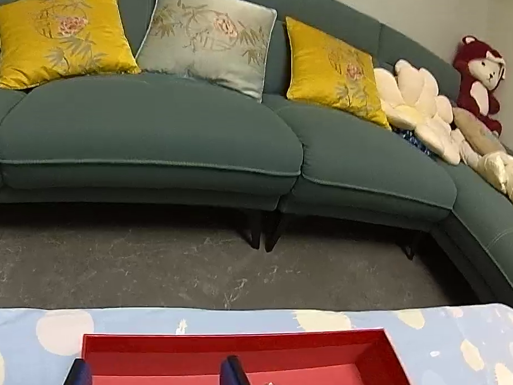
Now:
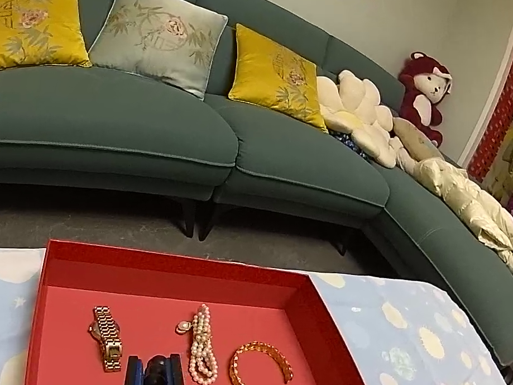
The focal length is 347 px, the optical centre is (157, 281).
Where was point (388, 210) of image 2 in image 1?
[456, 213]
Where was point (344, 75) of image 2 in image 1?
[400, 65]
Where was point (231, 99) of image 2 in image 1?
[290, 99]
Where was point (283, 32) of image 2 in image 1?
[334, 23]
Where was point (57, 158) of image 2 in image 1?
[111, 176]
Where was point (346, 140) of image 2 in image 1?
[410, 137]
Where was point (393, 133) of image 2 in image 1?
[454, 125]
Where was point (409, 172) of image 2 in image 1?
[473, 168]
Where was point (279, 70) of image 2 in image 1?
[336, 65]
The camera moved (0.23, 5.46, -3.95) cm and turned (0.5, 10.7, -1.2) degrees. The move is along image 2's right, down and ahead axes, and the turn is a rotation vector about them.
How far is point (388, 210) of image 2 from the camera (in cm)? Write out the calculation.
Match in image 1: (456, 213)
Lens distortion: too large to triangulate
Estimated depth ≈ 104.4 cm
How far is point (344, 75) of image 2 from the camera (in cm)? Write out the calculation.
Match in image 1: (400, 65)
Lens distortion: too large to triangulate
Estimated depth ≈ 125.3 cm
